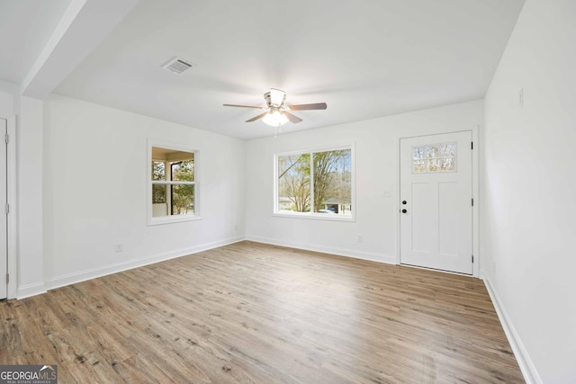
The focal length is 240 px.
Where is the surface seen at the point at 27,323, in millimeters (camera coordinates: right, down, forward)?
(-2393, 1207, 2242)

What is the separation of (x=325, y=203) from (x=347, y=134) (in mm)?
1409

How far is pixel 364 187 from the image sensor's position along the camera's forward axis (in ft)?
14.2

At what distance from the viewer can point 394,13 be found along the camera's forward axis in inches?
67.0

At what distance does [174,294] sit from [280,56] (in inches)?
112

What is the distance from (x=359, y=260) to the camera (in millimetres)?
4266

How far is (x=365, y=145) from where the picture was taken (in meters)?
4.32

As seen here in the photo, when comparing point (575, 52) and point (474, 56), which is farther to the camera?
point (474, 56)

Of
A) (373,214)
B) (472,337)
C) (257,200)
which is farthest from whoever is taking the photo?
(257,200)

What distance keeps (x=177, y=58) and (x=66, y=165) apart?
229 centimetres

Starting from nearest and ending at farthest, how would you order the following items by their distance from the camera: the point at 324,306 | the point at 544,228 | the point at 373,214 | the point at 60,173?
the point at 544,228 → the point at 324,306 → the point at 60,173 → the point at 373,214

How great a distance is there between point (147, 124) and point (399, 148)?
416 cm

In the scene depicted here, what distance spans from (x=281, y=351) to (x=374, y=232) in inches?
112

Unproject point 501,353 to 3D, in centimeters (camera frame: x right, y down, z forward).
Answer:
(160, 122, 183)

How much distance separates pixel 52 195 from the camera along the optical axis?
3092 mm

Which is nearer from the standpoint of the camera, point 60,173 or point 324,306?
point 324,306

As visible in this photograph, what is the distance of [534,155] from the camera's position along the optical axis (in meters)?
1.52

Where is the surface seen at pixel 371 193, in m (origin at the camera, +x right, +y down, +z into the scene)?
(1.45, 0.03, 4.26)

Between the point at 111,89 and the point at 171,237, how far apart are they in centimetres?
253

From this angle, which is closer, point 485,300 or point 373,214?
point 485,300

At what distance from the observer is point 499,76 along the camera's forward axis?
241 cm

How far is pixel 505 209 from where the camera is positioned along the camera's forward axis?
7.20 feet

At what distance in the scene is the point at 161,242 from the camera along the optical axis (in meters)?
4.25
